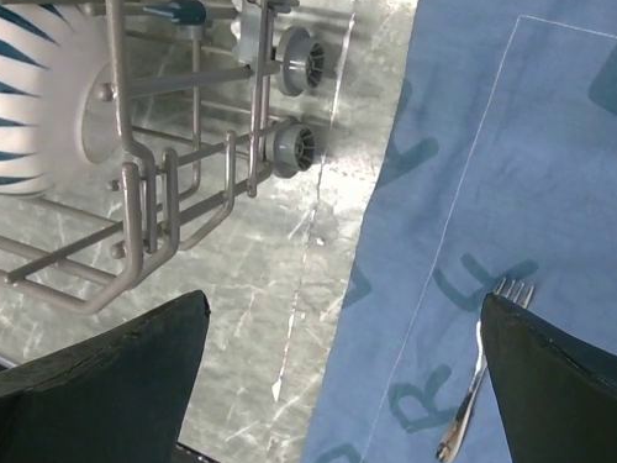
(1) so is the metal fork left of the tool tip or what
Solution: Nope.
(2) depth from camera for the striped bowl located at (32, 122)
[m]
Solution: 0.21 metres.
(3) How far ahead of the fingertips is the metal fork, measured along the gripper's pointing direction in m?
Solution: 0.03 metres.
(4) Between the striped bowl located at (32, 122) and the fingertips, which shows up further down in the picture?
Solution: The fingertips.
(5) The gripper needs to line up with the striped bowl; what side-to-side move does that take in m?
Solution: 0.14 metres to the left.
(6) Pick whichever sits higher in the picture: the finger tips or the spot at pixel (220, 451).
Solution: The finger tips.
